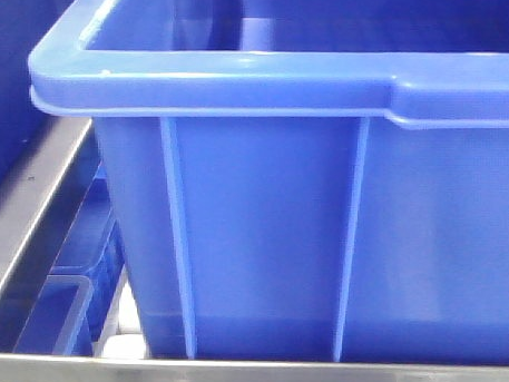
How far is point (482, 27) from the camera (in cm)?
62.1
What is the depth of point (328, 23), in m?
0.629
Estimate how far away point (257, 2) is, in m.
0.637
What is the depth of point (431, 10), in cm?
63.3
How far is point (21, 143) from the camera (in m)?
0.409
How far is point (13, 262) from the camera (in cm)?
29.8
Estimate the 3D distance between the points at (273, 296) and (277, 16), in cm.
45.0
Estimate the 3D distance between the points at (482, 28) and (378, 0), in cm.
12.1
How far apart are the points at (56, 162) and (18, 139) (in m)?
0.056
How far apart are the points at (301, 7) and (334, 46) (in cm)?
8.1
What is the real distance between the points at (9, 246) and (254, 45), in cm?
34.6
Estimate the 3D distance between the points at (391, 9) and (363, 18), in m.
0.034
